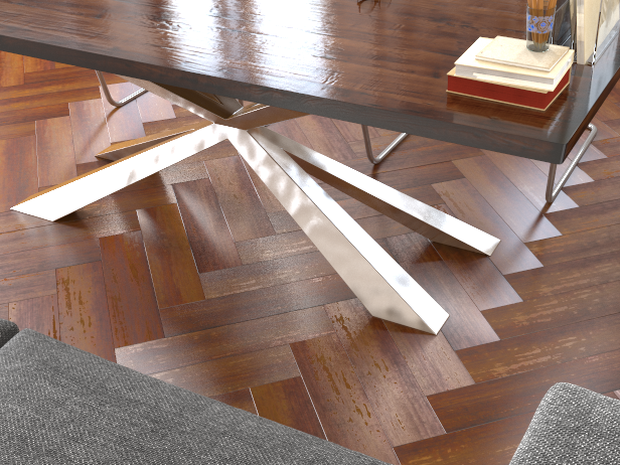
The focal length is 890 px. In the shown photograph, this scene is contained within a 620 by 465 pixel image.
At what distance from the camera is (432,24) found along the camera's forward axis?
2211 millimetres

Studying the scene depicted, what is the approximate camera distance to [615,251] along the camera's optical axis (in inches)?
105

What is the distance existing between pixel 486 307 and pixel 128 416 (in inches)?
46.3

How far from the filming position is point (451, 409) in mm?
2128

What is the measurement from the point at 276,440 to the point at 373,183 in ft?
4.18

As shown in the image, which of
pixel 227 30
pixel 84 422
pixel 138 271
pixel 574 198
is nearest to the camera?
pixel 84 422

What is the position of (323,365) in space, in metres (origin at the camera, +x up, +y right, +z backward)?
(-0.34, 0.04, -2.29)

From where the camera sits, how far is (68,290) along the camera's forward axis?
8.63ft

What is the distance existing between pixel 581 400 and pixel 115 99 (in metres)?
2.94

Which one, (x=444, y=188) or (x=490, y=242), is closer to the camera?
(x=490, y=242)

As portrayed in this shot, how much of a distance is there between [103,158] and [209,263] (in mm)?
849

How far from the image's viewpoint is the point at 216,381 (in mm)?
2260

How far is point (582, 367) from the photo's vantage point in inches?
87.6

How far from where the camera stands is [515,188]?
3.00 metres

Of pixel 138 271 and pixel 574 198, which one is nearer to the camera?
pixel 138 271

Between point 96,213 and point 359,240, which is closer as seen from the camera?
point 359,240

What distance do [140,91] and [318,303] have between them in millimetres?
1685

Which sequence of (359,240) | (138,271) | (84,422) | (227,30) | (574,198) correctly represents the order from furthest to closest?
(574,198) > (138,271) > (359,240) > (227,30) > (84,422)

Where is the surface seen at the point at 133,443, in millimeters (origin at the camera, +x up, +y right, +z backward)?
(-365, -305, -1556)

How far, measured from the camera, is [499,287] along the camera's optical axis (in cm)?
253

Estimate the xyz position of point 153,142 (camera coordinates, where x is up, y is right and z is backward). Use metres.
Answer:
(0.30, -0.52, -3.02)

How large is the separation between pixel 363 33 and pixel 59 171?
151 centimetres

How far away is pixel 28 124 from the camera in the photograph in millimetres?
3610
